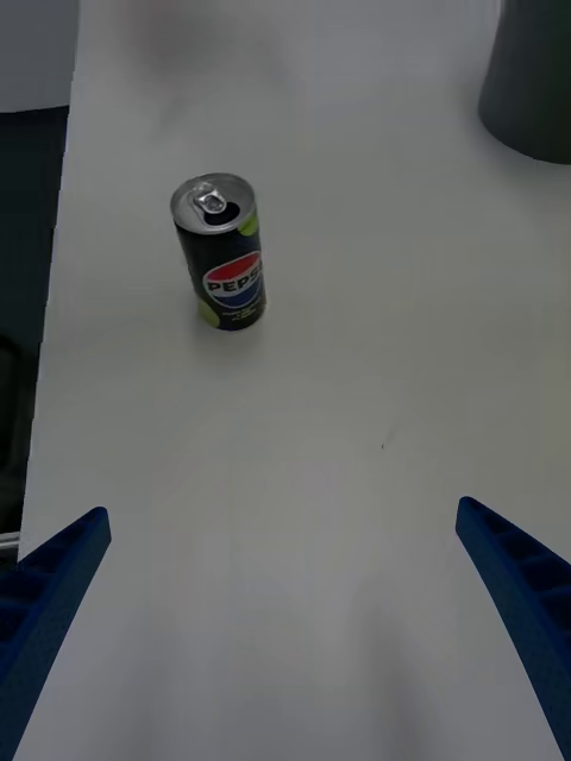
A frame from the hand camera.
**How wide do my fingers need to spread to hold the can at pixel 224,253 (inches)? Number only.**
1.9

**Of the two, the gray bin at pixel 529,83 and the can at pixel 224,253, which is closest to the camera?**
can

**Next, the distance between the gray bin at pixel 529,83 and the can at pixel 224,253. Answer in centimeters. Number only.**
33.9

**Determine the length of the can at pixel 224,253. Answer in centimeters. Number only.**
10.9

